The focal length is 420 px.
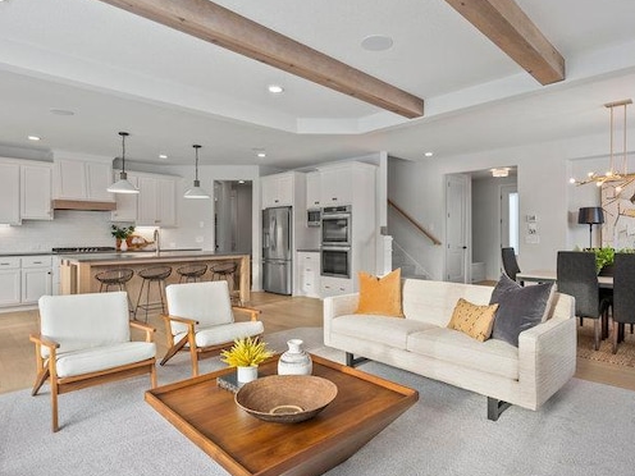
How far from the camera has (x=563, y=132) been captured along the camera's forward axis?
576 cm

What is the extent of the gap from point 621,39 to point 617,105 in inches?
64.1

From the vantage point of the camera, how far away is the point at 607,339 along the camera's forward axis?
4.55m

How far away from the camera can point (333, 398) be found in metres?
1.97

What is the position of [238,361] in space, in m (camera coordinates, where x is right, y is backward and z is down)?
(-0.42, -2.27, 0.66)

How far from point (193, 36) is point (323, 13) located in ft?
3.09

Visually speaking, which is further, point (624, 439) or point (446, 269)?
point (446, 269)

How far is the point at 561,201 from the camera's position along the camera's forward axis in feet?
20.4

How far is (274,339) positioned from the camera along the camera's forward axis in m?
4.71

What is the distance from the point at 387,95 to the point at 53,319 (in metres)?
3.49

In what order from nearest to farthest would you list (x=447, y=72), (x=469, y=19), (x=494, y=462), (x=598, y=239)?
(x=494, y=462) < (x=469, y=19) < (x=447, y=72) < (x=598, y=239)

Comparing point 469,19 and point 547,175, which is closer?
point 469,19

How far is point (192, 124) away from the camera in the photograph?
5.50 meters

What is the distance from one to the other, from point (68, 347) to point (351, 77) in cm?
316

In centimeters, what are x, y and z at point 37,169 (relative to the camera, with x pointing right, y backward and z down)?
(-445, -692, -109)

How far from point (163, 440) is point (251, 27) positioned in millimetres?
2786

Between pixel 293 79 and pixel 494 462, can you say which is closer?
pixel 494 462

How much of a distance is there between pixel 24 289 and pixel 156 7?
5692 mm

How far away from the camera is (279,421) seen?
71.8 inches

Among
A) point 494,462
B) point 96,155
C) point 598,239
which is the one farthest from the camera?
point 96,155

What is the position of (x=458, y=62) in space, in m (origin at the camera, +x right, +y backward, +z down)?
(1.26, -3.67, -1.56)

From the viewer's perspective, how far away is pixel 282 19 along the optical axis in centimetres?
302

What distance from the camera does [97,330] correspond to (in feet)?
10.4
